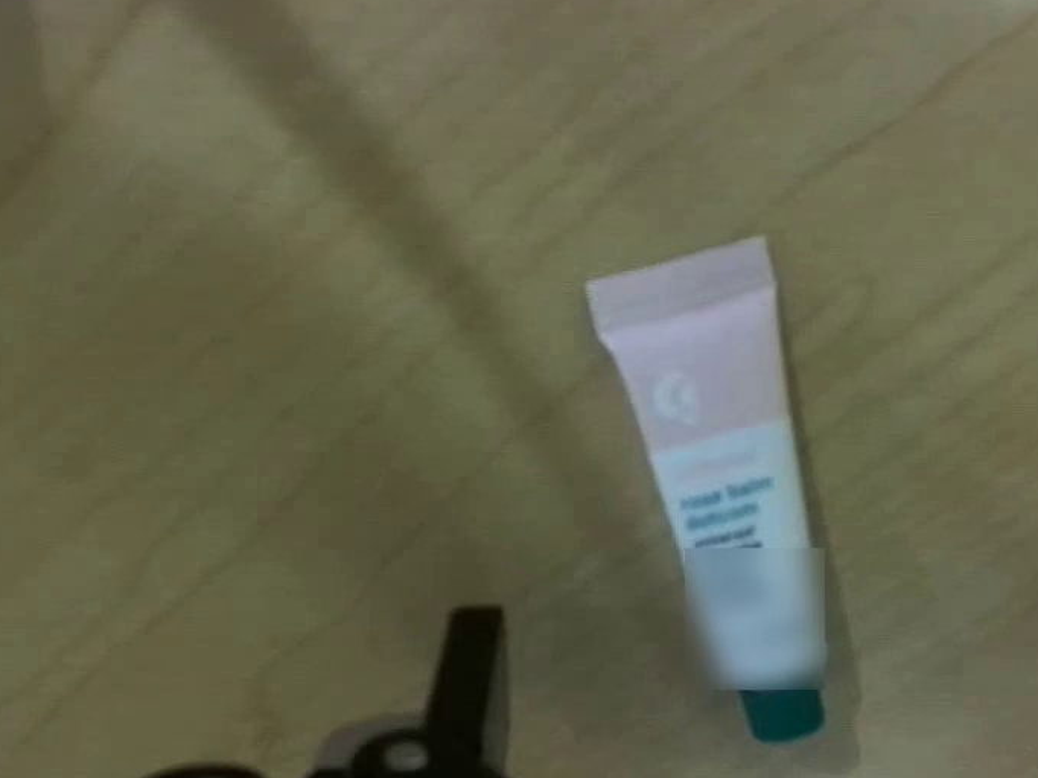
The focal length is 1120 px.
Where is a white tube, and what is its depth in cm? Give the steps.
Location: (706, 402)
Edge pixels: (673, 259), (800, 740)
Size in the image = sqrt((800 - 673)^2 + (740 - 259)^2) = 497 px
Physical size ≈ 7.0 cm
Distance = focal length * physical size / size in the image = 1120 * 7.0 / 497 = 15.8 cm
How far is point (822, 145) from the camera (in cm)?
14.6
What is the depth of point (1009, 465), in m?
0.16
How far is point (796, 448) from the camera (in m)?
0.15
